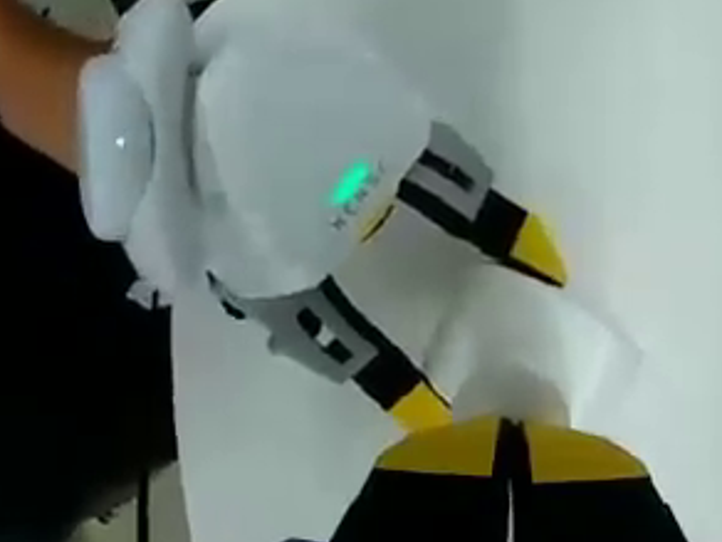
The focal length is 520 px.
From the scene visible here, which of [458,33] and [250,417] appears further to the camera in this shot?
[250,417]

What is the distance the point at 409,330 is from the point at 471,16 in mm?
213

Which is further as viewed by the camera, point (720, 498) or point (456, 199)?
point (720, 498)

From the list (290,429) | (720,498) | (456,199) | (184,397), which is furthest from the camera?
(184,397)

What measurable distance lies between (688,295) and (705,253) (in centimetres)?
2.8

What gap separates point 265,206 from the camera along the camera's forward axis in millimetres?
110

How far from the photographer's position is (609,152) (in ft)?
0.94

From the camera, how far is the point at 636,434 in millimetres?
282

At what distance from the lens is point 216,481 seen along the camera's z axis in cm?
39.2

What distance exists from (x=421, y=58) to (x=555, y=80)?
0.09 meters

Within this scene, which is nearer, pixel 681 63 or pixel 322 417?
pixel 681 63

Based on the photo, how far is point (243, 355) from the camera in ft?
1.24

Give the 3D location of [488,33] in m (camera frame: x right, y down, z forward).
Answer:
(0.080, -0.156, 0.312)

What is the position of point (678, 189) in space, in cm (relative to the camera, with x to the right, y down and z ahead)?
(18.9, -4.5, 27.0)

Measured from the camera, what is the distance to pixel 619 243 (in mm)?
285

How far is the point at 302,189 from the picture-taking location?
112 mm

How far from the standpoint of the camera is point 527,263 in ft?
0.68

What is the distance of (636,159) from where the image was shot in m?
0.28

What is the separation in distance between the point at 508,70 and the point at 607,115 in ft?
0.23

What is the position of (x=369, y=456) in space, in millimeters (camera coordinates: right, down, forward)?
(1, 127, 345)

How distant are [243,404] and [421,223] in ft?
0.62

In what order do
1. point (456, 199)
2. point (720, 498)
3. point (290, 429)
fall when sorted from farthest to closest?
point (290, 429), point (720, 498), point (456, 199)

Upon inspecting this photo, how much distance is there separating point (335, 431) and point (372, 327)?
0.562ft
